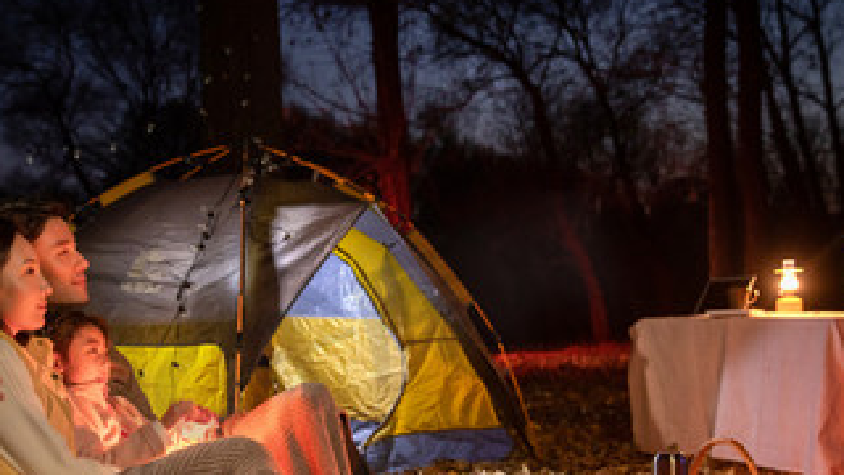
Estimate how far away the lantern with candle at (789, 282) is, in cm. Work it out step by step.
Edge pixels: (789, 257), (789, 314)
Actual size ≈ 33.5 cm
Size in the image = 314 − 257 = 57 px
Focal length ≈ 910 px
Depth = focal length × actual size ÷ size in the image = 910 × 33.5 ÷ 57 = 534.8 cm
